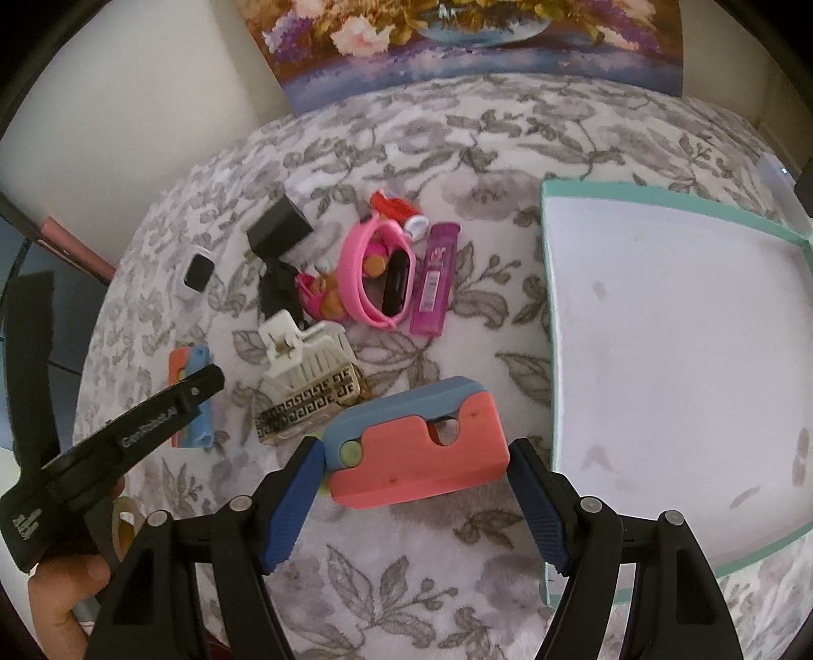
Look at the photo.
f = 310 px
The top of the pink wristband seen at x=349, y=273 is 54 mm above the work surface.
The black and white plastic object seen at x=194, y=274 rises 31 mm from the work surface.
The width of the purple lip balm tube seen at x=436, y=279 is 20 mm.
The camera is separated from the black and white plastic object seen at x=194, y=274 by 259 mm.
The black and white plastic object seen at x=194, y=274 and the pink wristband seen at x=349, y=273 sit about 225 mm from each other.
